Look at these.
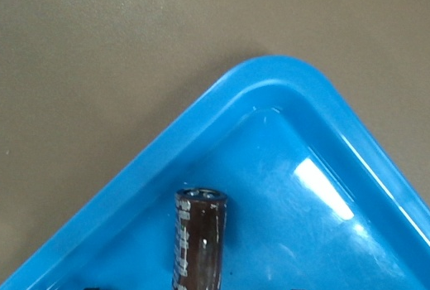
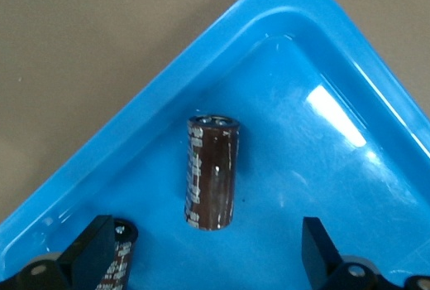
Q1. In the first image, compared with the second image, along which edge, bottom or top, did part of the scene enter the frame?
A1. Top.

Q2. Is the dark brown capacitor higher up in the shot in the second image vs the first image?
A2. Yes.

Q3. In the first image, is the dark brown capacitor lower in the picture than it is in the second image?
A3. Yes.

